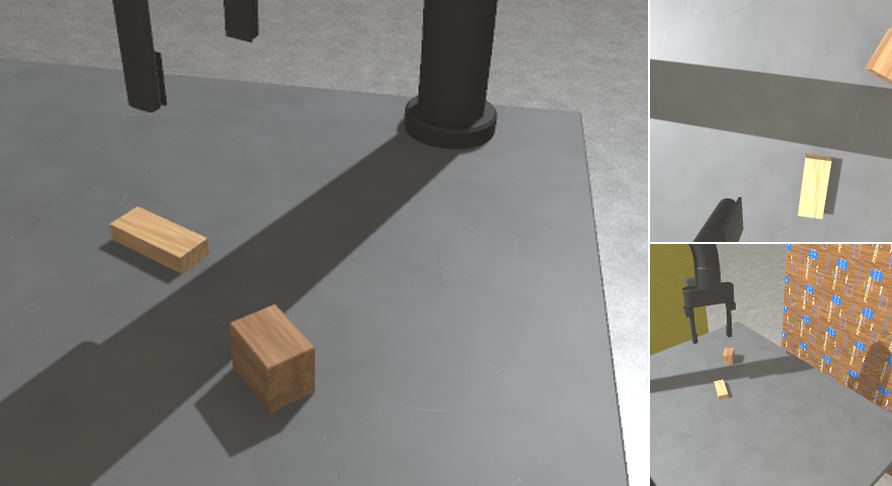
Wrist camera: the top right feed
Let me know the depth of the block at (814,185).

Looks like 12.0 inches.

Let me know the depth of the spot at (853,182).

Looks like 12.4 inches.

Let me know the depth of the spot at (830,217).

Looks like 12.9 inches.

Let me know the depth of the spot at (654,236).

Looks like 14.6 inches.

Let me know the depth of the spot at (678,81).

Looks like 12.7 inches.

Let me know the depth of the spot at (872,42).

Looks like 11.1 inches.

